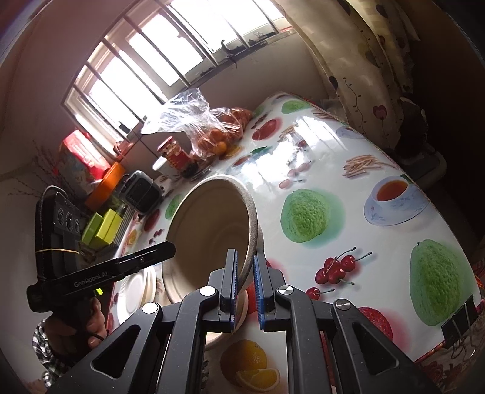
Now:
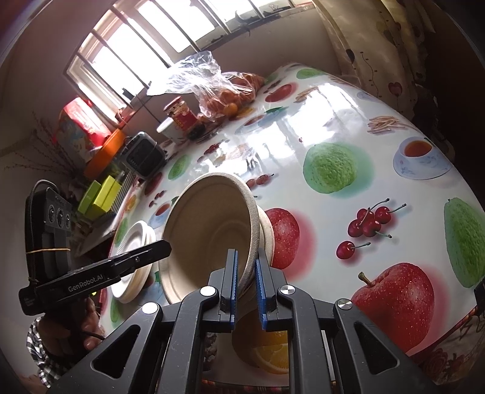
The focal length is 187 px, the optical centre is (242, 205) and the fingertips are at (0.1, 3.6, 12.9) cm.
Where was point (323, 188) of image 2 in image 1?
[297, 237]
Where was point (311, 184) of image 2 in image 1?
[287, 233]
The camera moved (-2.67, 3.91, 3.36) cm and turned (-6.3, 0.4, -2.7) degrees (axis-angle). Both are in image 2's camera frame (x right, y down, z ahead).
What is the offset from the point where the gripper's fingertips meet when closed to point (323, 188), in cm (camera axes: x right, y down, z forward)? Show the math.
In image 1: (297, 237)
Lens distortion: too large to triangulate
Estimated depth ≈ 20.3 cm
Right of the camera ≈ 9.5 cm
Down from the camera ≈ -2.0 cm
Offset = (right, down, depth) - fingertips = (9.5, -2.0, 20.3) - (0.1, 3.6, 12.9) = (9.4, -5.6, 7.4) cm
Between the fingers? no
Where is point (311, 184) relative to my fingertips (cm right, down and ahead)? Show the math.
In image 1: (287, 233)
Lens distortion: too large to triangulate
Estimated depth ≈ 21.6 cm
Right of the camera ≈ 8.4 cm
Down from the camera ≈ -2.6 cm
Offset = (right, down, depth) - fingertips = (8.4, -2.6, 21.6) - (0.1, 3.6, 12.9) = (8.3, -6.2, 8.7) cm
Between the fingers? no
